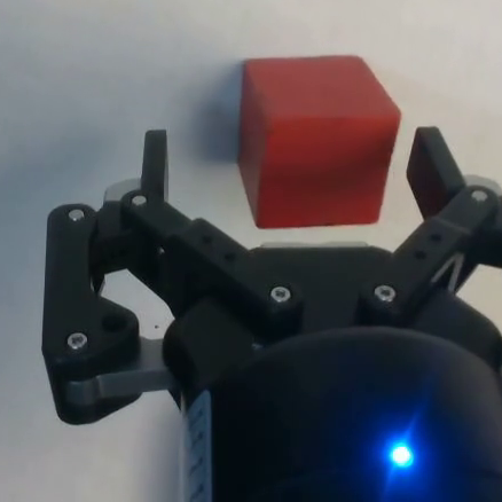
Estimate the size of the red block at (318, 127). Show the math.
Physical size ≈ 6.7 cm
Edges: (316, 58), (322, 225)
Size in pixels = √((322 − 316)² + (225 − 58)²) = 167 px
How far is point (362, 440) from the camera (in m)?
0.102
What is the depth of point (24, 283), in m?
0.337
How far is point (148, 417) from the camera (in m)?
0.406
